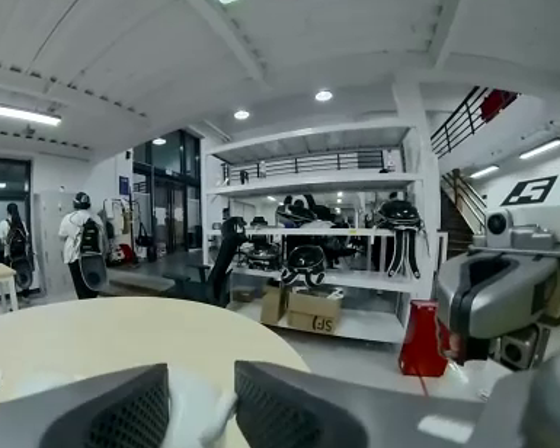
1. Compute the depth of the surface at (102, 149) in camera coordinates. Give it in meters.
3.32 meters.
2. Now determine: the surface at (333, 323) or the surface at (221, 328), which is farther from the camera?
The surface at (333, 323).
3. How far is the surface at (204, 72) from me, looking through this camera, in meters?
2.28 meters.
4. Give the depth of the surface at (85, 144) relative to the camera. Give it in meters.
3.11 meters.
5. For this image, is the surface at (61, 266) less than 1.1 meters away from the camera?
No.
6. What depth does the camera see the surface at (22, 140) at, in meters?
1.99 meters.
